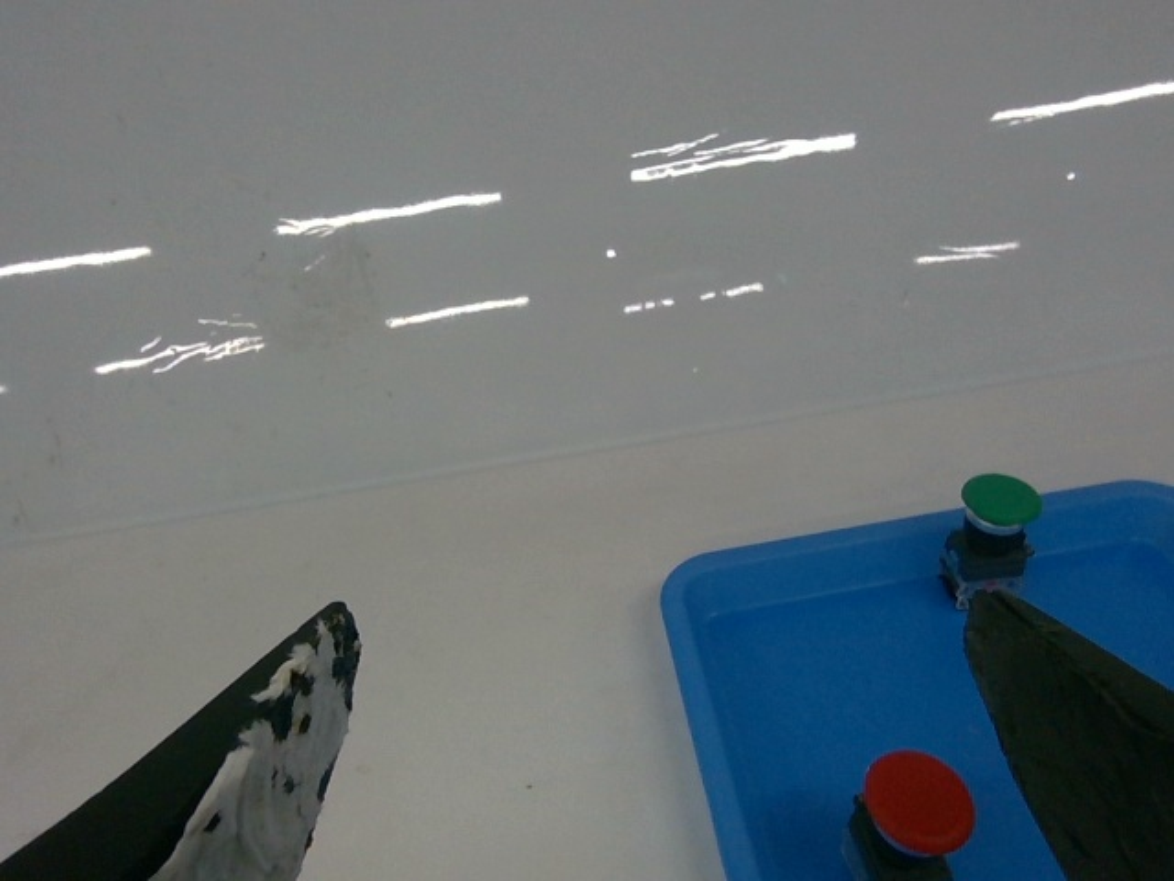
How far into the scene is the green button at (1000, 500), counting from the camera, in cm? Use a full sentence.

Judging by eye, the green button at (1000, 500) is 39.0cm from the camera.

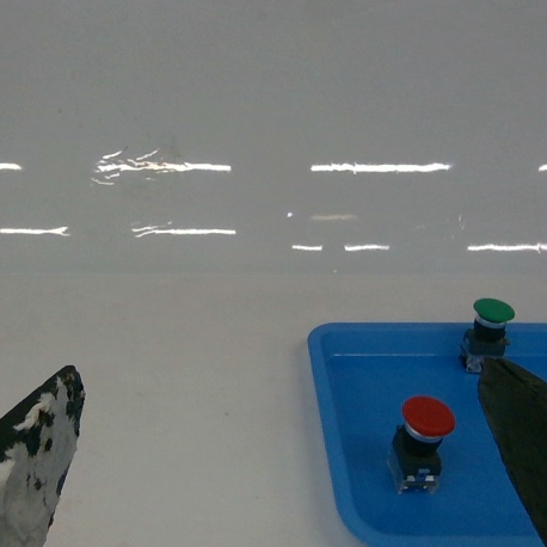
How far into the scene is the green button at (493, 311), counting from the camera, in cm? Use a full sentence.

Judging by eye, the green button at (493, 311) is 48.6cm from the camera.

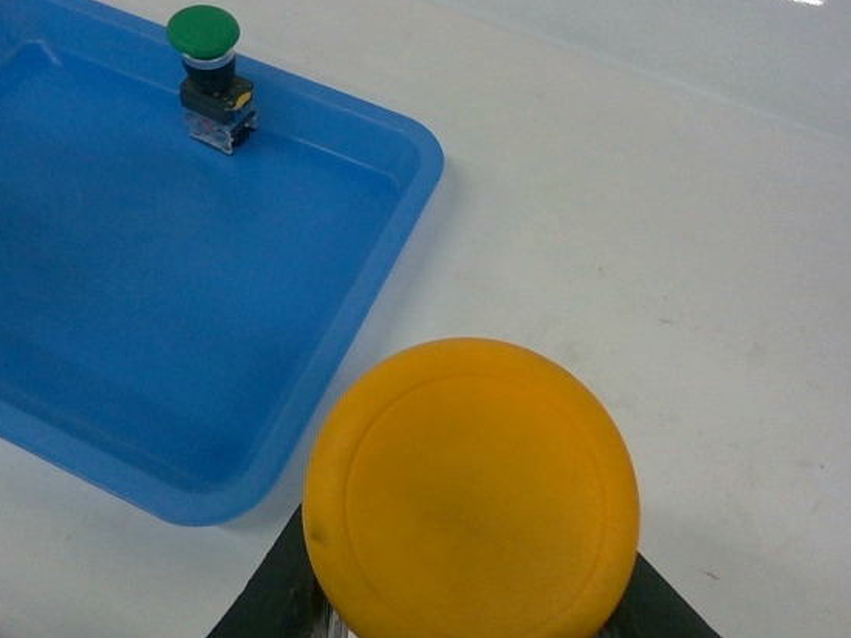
How far into the scene is the green button at (203, 31), counting from the camera, in cm? Use a full sentence.

Judging by eye, the green button at (203, 31) is 32.5cm from the camera.

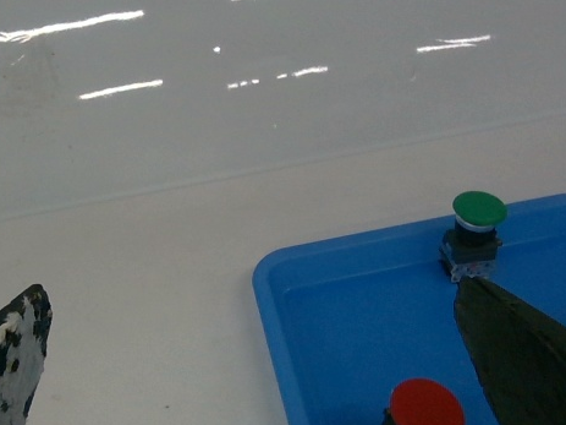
How far into the scene is the green button at (477, 207), counting from the camera, in cm? Use a full sentence.

Judging by eye, the green button at (477, 207) is 38.9cm from the camera.

